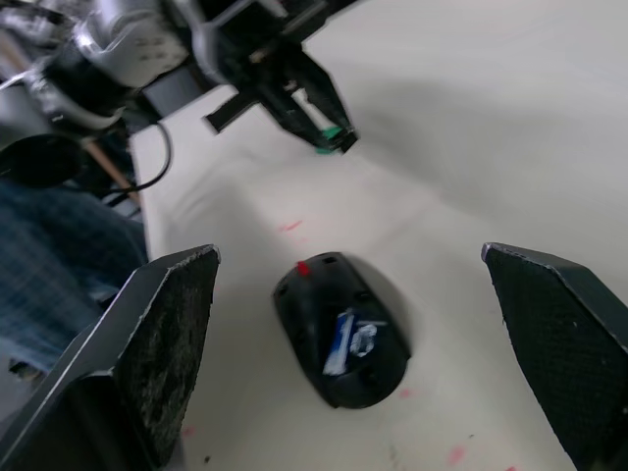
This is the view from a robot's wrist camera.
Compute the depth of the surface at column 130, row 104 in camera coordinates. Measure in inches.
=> Close to 13.0 inches.
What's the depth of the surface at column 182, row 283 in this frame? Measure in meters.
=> Its depth is about 0.076 meters.
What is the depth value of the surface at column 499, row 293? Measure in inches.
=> The depth is 3.8 inches.
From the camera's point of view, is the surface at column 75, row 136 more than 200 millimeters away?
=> yes
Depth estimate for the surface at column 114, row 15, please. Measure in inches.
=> It's about 10.3 inches away.
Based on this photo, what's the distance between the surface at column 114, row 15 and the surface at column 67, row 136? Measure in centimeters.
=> Roughly 11.3 centimeters.
